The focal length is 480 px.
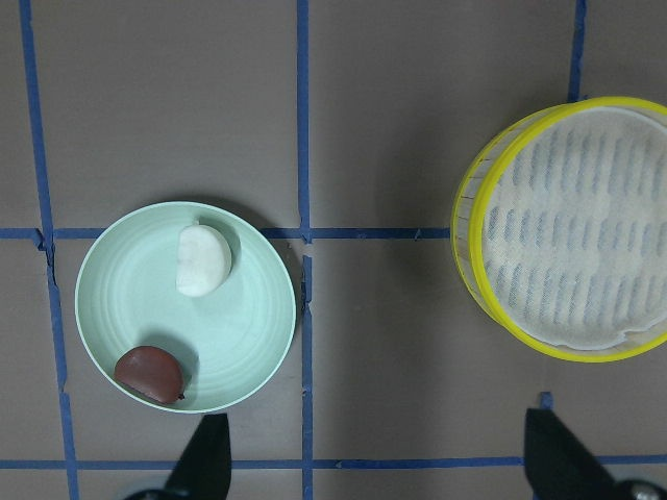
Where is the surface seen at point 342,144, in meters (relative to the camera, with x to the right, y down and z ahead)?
(0.006, -0.099, 0.446)

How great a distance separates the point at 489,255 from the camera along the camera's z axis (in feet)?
1.412

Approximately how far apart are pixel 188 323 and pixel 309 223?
15.3 centimetres

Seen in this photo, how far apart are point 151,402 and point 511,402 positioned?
354 mm

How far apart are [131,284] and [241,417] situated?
17.1cm

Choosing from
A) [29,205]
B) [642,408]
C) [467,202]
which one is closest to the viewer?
[467,202]

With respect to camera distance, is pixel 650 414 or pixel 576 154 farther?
pixel 650 414

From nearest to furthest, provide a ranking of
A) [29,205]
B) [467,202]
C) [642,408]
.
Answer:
1. [467,202]
2. [29,205]
3. [642,408]

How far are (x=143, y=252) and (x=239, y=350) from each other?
0.428ft

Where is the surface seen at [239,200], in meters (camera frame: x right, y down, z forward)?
(-0.091, -0.048, 0.454)

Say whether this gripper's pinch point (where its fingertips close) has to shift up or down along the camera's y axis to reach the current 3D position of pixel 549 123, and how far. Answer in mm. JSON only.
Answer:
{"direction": "up", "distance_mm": 159}

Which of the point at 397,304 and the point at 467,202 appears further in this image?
the point at 397,304

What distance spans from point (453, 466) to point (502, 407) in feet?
0.263

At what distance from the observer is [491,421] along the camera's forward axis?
0.493m

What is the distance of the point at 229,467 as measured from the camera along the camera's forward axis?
0.150 metres

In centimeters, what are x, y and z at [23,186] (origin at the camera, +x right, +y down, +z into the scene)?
(-29.1, -6.1, 44.8)

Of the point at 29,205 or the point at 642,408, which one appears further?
the point at 642,408

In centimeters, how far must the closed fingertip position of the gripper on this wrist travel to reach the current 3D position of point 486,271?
29.8

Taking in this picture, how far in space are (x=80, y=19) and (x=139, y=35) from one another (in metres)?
0.053

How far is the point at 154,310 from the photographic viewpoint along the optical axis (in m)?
0.467

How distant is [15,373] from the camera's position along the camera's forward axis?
479mm

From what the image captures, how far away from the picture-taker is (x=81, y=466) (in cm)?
49.8

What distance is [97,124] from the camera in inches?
17.32

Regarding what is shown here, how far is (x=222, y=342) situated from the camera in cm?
47.3

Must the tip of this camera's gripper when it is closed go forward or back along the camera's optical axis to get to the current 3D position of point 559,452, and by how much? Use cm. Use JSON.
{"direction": "back", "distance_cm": 3.6}

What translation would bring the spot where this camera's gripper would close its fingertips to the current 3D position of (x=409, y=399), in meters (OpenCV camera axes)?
(0.061, 0.092, 0.328)

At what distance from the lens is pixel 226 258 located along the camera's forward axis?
43.4cm
